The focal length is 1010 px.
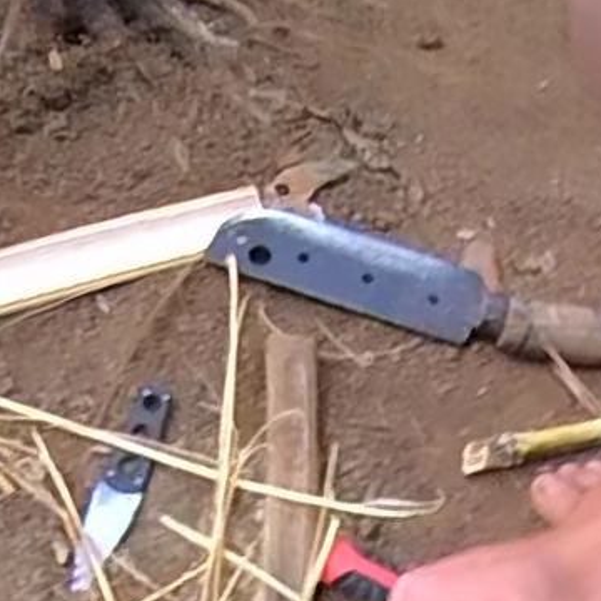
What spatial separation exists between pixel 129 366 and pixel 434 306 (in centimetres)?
23.9

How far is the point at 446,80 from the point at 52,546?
2.157ft

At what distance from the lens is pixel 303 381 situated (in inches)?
28.85

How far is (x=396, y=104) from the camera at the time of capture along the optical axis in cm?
100.3

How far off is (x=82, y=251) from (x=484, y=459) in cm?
33.7

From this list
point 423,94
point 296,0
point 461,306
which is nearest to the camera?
point 461,306

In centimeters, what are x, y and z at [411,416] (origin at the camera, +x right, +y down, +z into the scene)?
(7.8, 8.2, 74.5)

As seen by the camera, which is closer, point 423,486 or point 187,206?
point 423,486

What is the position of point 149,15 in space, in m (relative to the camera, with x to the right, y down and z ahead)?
(-0.141, -0.267, 0.918)

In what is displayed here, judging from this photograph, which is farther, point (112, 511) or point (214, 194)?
point (214, 194)

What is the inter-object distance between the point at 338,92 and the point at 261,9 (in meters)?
0.191

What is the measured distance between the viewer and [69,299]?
774 mm

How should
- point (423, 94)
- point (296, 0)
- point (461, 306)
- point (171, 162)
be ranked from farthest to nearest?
point (296, 0) → point (423, 94) → point (171, 162) → point (461, 306)

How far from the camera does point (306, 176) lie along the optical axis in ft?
2.914

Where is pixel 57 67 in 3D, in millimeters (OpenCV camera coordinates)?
(-218, -209, 875)

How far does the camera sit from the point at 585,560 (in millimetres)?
427

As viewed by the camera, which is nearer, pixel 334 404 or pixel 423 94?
pixel 334 404

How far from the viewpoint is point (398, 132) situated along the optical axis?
969 millimetres

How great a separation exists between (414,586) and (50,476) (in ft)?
1.069

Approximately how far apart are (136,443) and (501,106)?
558mm

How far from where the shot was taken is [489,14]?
1217mm

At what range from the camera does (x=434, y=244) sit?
87.0 cm

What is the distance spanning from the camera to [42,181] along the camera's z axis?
841 millimetres
